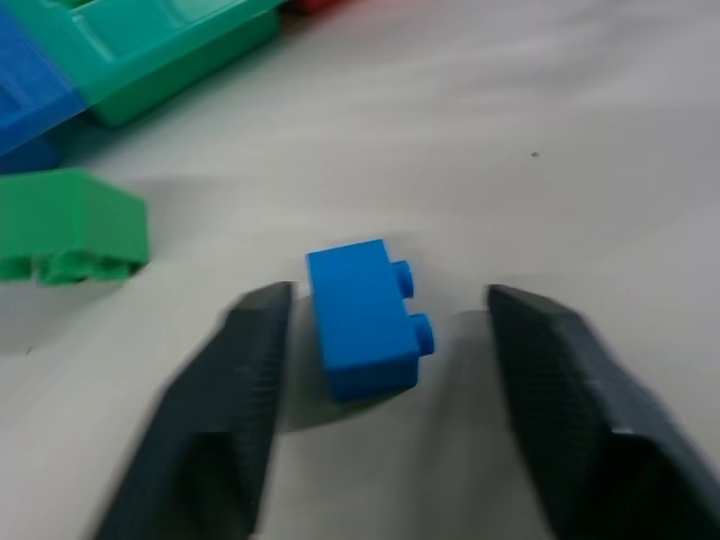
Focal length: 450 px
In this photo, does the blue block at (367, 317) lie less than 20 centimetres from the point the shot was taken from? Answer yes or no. Yes
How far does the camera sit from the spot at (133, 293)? Depth: 12.8 centimetres.
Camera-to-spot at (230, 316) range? It's about 8.6 centimetres away.
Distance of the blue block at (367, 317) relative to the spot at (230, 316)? It comes to 3.0 centimetres.
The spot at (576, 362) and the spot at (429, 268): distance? Roughly 4.8 centimetres.
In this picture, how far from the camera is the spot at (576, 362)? Close to 6.9 centimetres.
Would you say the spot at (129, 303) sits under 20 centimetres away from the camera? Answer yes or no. Yes
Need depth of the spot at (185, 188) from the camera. Somewhere near 15.9 centimetres.
